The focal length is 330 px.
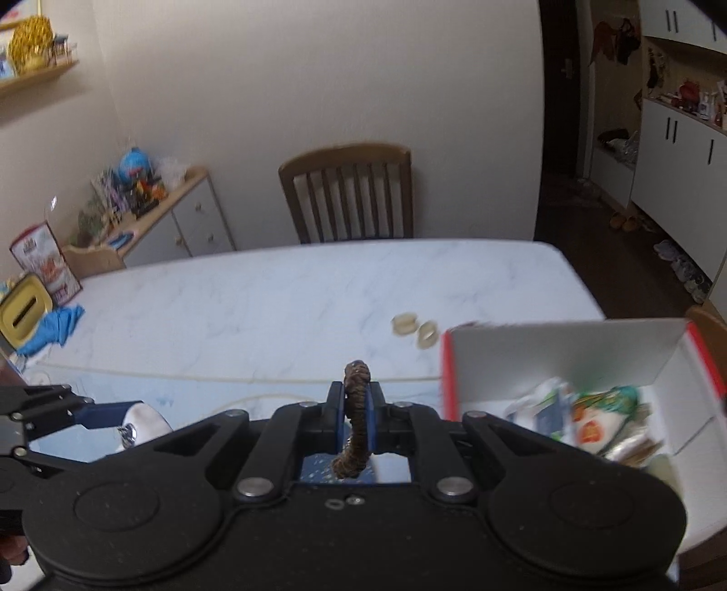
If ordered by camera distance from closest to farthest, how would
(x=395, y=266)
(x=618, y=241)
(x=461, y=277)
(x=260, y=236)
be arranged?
(x=461, y=277)
(x=395, y=266)
(x=260, y=236)
(x=618, y=241)

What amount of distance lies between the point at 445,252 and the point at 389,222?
69.4 centimetres

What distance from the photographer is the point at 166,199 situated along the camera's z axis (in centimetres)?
101.0

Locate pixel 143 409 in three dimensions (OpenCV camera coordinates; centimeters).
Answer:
(-13.7, 6.4, 18.1)

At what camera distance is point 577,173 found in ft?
7.81

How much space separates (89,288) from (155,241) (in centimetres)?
25.7

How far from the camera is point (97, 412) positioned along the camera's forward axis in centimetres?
16.9

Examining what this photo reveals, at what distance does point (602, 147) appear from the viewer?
2.01 m

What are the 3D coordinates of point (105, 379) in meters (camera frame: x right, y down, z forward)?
(-0.419, 0.115, 0.443)

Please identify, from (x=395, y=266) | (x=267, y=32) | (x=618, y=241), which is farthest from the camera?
(x=618, y=241)

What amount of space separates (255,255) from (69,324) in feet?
1.58

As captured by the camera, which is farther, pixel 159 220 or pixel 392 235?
pixel 392 235

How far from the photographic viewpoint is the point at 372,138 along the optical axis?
1078mm

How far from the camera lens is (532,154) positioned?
41.33 inches

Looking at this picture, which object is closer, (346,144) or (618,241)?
(346,144)

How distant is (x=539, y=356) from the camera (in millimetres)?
283

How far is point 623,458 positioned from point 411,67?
1.16 meters

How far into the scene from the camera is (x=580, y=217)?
200.7cm

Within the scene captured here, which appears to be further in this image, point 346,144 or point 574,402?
point 346,144

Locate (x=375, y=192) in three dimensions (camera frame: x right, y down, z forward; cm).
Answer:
(6.7, -41.9, 115.9)

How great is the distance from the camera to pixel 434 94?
37.52 inches

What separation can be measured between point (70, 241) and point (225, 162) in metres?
0.65

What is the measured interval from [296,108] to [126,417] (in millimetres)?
1137
